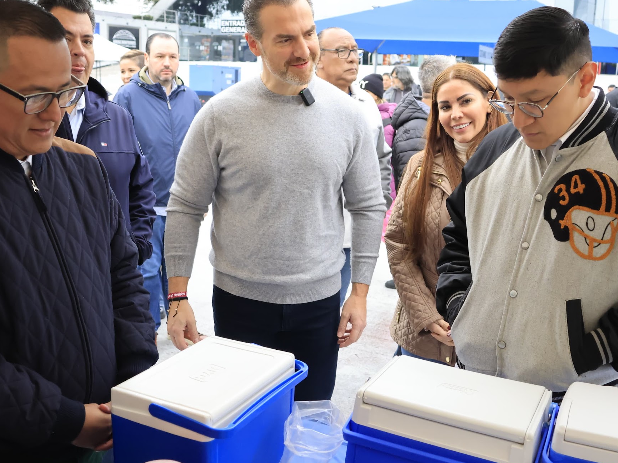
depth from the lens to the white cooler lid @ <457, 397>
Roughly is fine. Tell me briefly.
Maybe 5 feet.
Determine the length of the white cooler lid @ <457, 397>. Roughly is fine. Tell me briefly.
Looks like 1 foot.
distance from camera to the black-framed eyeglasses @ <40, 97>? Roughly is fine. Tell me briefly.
5 feet from the camera.
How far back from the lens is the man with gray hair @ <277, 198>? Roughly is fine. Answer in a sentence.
The camera is 7 feet from the man with gray hair @ <277, 198>.
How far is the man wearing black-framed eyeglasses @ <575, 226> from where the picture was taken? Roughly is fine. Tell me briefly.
Looks like 6 feet.
